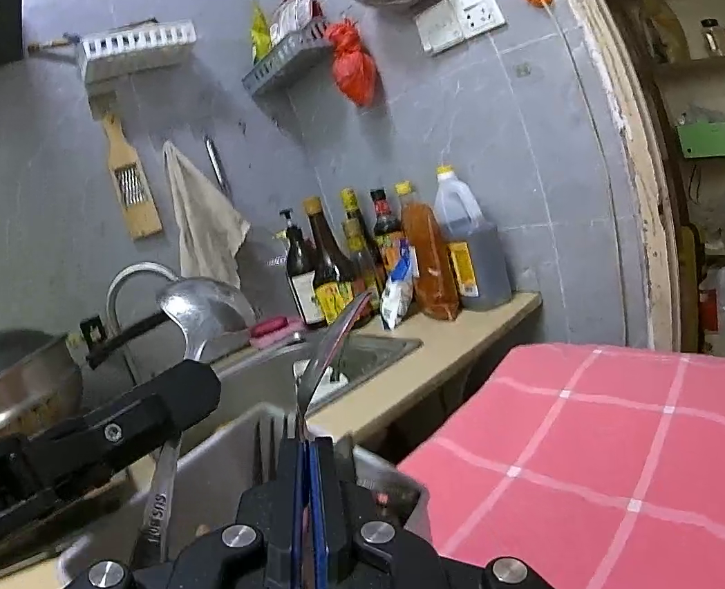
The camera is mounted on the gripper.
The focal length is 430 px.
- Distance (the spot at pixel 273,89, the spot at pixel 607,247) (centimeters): 82
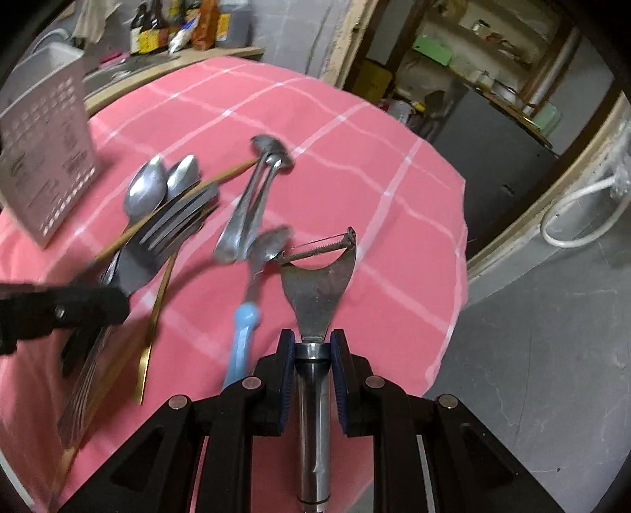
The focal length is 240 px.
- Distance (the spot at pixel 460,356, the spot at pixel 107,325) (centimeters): 92
